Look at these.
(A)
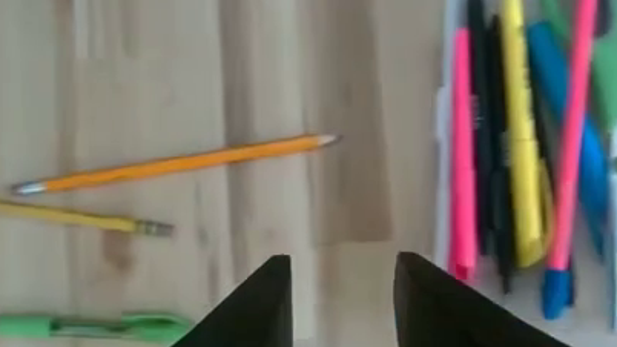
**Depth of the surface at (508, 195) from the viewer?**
Roughly 9.9 inches from the viewpoint.

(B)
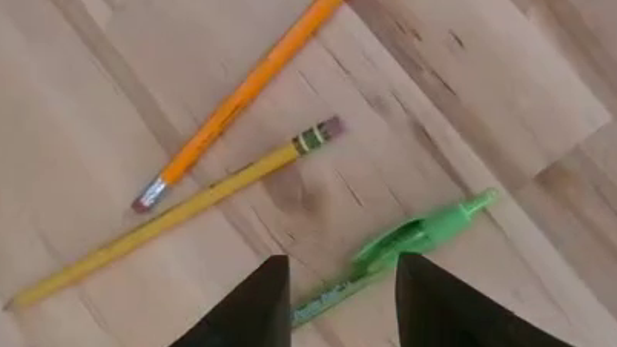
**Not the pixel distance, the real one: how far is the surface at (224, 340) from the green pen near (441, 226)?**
Close to 5.2 inches.

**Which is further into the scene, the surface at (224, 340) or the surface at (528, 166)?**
The surface at (528, 166), it's more distant.

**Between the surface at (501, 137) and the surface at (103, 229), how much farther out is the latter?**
Around 1.6 inches deeper.

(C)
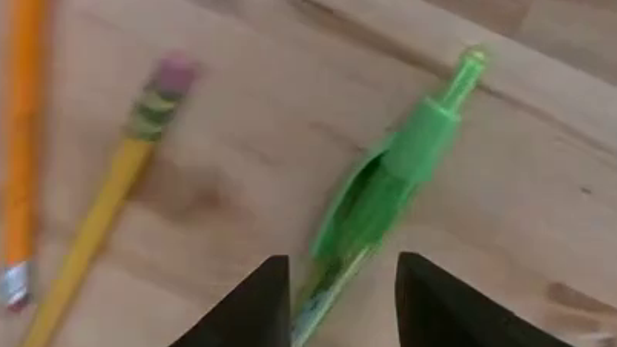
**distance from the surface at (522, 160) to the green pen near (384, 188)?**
Around 1.2 inches.

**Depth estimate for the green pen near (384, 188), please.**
Its depth is about 4.4 inches.

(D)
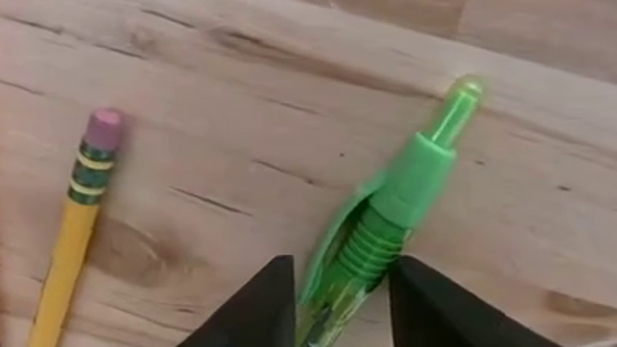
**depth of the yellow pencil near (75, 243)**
3.7 inches.

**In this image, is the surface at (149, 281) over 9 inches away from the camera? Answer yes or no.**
no

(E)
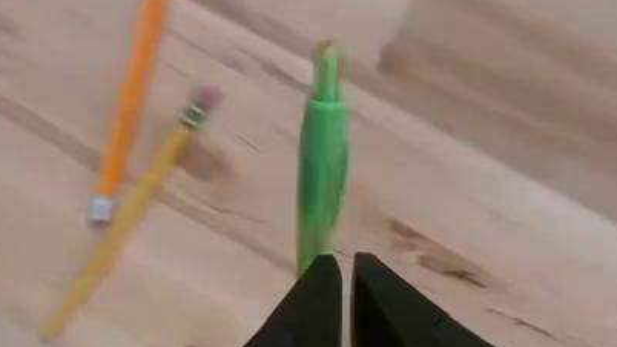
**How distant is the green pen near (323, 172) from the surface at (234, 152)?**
I get 1.7 inches.

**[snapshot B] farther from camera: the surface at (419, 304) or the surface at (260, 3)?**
the surface at (260, 3)

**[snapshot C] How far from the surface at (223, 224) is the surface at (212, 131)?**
I get 1.0 inches.

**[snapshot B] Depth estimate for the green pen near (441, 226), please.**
Maybe 7.3 inches.

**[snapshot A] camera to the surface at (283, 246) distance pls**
Roughly 10.6 inches from the viewpoint.

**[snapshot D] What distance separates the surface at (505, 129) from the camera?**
Roughly 3.1 inches from the viewpoint.

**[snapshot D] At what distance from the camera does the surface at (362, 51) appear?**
That's 3.0 inches.

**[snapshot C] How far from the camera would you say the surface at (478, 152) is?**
4.3 inches or so.

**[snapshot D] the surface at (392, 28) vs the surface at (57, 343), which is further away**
That would be the surface at (57, 343).

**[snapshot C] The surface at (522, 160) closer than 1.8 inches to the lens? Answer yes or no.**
no

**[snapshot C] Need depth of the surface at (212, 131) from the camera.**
The depth is 4.7 inches.

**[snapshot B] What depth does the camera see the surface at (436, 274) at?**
The camera is 3.6 inches from the surface at (436, 274).

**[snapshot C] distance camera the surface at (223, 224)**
Its depth is about 5.1 inches.

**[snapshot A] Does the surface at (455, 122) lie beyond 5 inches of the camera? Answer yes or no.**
yes

